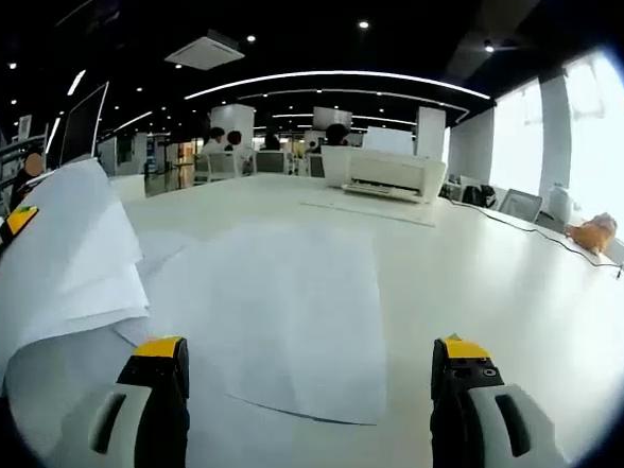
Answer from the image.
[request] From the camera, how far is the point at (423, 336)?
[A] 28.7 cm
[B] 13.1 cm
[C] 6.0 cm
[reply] B
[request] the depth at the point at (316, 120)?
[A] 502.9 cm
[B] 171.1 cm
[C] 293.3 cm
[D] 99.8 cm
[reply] C
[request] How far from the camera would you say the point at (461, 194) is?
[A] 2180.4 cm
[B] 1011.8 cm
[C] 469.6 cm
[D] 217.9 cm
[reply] D
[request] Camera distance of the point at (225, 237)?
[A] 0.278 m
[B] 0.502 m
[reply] A
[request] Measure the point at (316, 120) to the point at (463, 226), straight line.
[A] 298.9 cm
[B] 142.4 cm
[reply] A
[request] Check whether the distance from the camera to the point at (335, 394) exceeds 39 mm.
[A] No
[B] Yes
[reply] B
